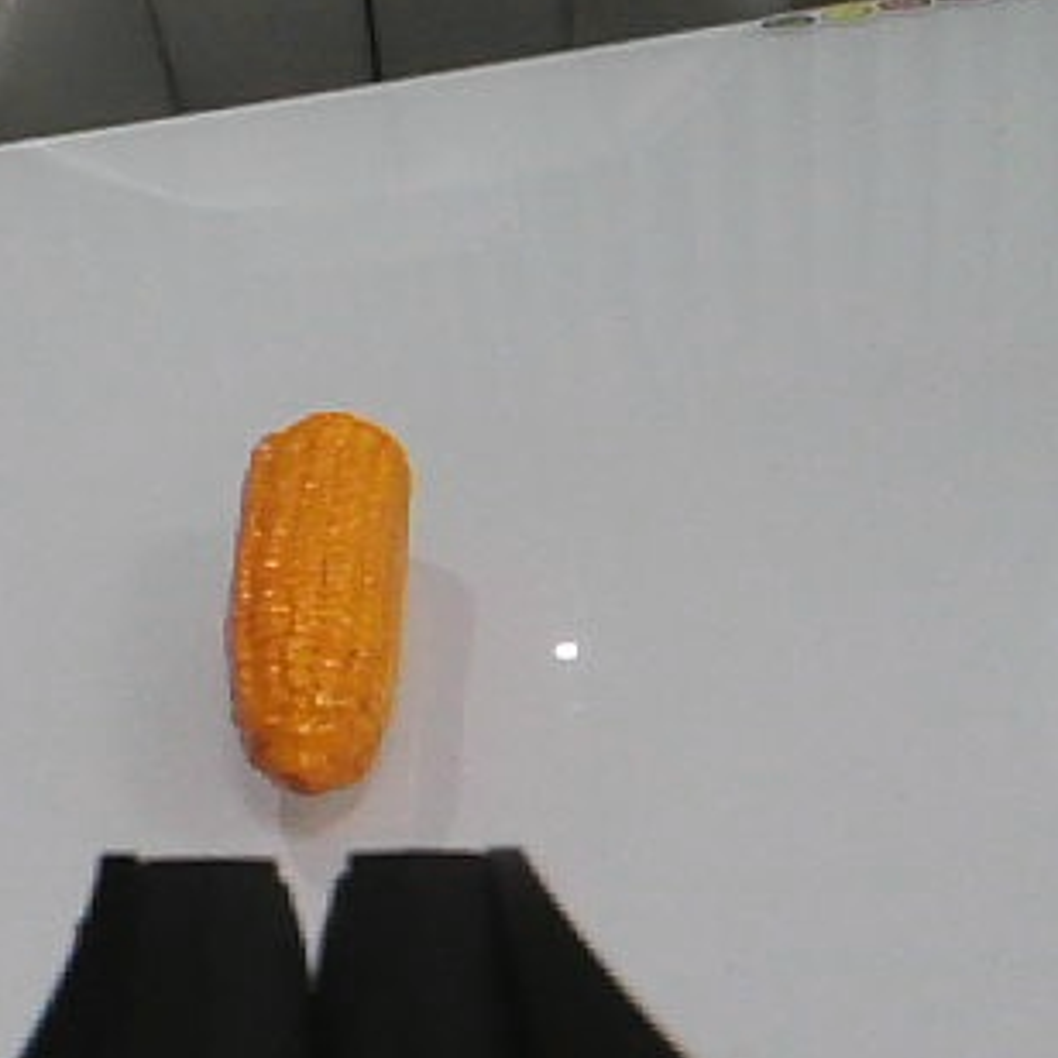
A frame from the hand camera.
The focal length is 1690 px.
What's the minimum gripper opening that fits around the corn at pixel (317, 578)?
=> ~4.1cm
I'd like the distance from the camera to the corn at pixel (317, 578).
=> ~40.0cm
